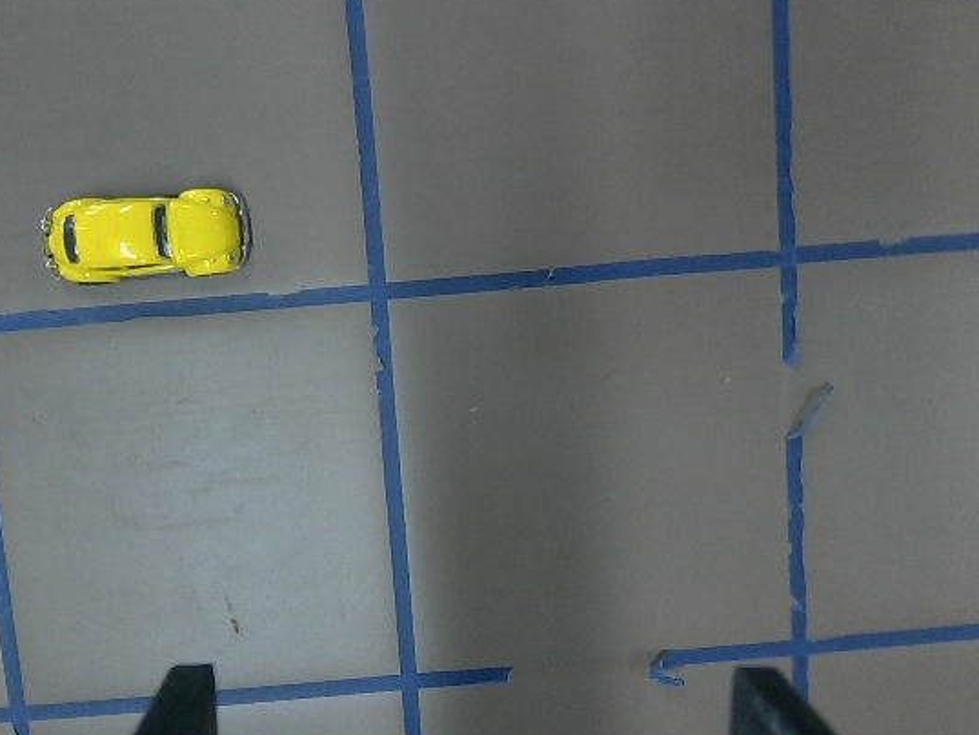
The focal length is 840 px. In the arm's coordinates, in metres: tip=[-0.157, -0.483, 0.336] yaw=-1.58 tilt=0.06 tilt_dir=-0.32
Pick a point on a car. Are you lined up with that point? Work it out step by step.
Car: pixel (197, 233)
Where the gripper would land: (416, 448)
Error right in the picture ≈ -0.118 m
Error up in the picture ≈ 0.125 m
Picture right, in the arm's axes = (cos(yaw), sin(yaw)) = (cos(-1.58), sin(-1.58)) = (-0.009, -1.000)
Picture up, in the arm's axes = (-sin(yaw), cos(yaw)) = (1.000, -0.009)
Move = error right × picture right + error up × picture up = -0.118 × (-0.009, -1.000) + 0.125 × (1.000, -0.009) = (0.126, 0.117) m
Target = tip + move = (-0.157, -0.483) + (0.126, 0.117) = (-0.031, -0.366) m
Length of the move = √(0.126² + 0.117²) = 0.172 m
Lined up (within 0.02 m)? 0.172 ≥ 0.02, so no
